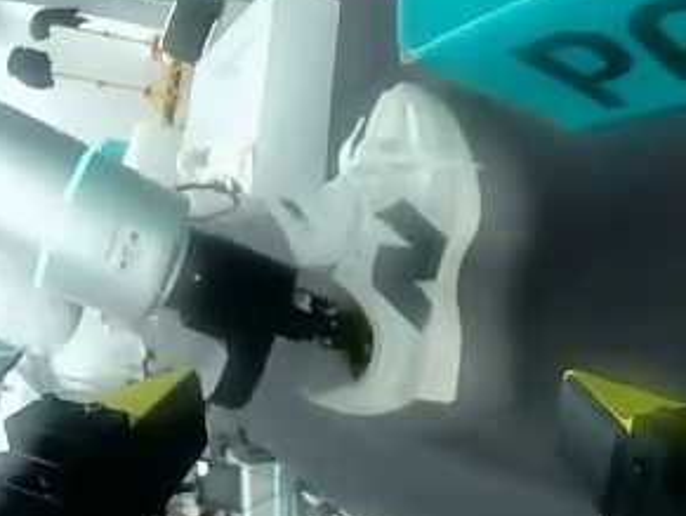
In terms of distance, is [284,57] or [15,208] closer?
[15,208]

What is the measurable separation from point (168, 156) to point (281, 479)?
153.1 cm

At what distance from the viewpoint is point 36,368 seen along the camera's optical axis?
147.9cm

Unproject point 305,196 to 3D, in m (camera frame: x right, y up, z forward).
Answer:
(-0.028, 0.044, 0.362)

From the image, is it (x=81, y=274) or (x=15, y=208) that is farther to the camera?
(x=81, y=274)

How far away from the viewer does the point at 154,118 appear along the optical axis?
4.552 metres

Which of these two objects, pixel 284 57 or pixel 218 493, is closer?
pixel 284 57

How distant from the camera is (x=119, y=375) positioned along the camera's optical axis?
13.291ft

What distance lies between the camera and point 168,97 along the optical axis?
448.7 cm

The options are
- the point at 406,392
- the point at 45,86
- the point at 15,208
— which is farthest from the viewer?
the point at 45,86

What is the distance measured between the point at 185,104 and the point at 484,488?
457.0 cm

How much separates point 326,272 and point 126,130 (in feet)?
15.476

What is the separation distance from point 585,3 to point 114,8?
5345 millimetres

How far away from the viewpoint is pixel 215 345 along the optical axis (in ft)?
1.074

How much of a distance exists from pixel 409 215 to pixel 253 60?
459 mm

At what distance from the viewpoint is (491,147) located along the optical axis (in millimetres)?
386

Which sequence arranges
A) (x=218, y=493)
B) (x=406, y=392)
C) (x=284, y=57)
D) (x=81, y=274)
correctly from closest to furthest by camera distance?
1. (x=81, y=274)
2. (x=406, y=392)
3. (x=284, y=57)
4. (x=218, y=493)

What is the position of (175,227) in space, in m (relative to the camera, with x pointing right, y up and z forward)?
(-0.101, 0.017, 0.289)

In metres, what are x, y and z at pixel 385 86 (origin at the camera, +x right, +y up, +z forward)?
(0.044, 0.186, 0.517)

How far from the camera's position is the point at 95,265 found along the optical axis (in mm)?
263

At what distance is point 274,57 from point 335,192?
281 mm

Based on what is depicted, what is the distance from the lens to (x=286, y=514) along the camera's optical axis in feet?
6.881

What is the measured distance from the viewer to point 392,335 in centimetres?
38.7
